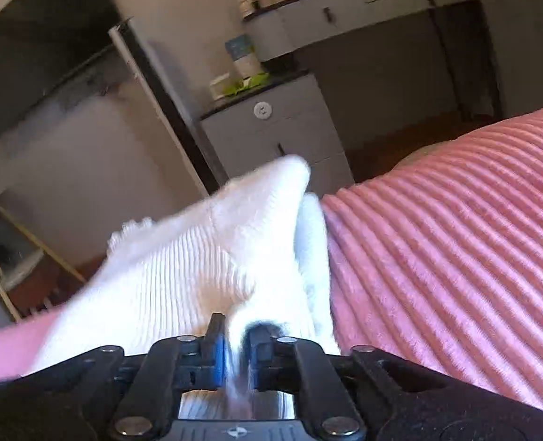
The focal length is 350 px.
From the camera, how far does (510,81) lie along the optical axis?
1056 millimetres

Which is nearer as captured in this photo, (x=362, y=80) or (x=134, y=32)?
(x=134, y=32)

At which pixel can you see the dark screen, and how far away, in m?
(40, 46), 1.212 m

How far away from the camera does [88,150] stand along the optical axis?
153.9cm

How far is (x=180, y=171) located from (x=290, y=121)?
2.333 feet

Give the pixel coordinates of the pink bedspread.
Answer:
(468, 252)

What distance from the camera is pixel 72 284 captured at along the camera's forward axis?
5.747 ft

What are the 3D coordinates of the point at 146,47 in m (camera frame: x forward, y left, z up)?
(1.158, 0.458, 0.666)

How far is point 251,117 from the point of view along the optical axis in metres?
1.127

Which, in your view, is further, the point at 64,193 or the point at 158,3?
the point at 64,193

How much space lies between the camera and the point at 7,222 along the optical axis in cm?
156.0

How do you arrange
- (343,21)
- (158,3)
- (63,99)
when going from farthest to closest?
(63,99) → (158,3) → (343,21)

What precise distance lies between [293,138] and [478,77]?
93.4cm

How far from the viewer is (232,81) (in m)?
1.324

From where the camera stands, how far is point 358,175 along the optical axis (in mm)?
1470

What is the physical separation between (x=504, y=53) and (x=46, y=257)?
2.322 meters

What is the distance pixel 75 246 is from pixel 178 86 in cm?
105.8

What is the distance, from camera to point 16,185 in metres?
1.537

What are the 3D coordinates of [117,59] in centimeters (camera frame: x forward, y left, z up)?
(137.4, 68.1, 74.5)
